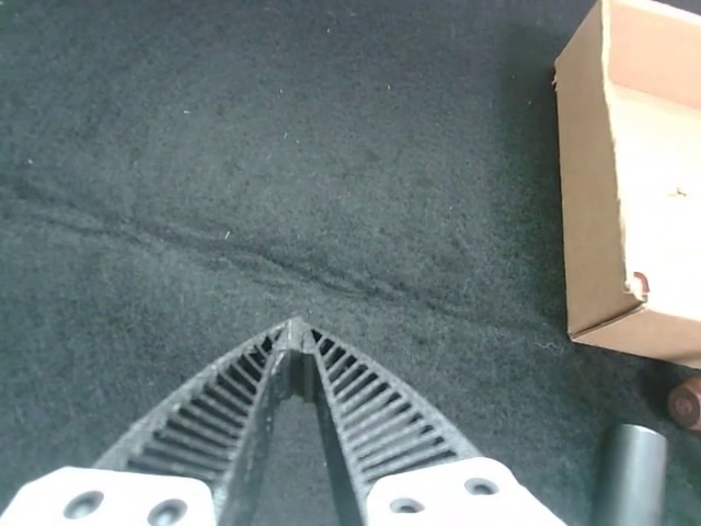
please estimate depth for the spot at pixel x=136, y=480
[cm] 7.4 cm
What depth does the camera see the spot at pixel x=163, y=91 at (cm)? 29.8 cm
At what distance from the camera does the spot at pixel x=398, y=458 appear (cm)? 8.7 cm
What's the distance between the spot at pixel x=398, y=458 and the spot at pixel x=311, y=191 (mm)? 212 mm
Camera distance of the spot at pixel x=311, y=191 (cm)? 28.2 cm
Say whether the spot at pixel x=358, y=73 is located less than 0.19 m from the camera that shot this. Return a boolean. False
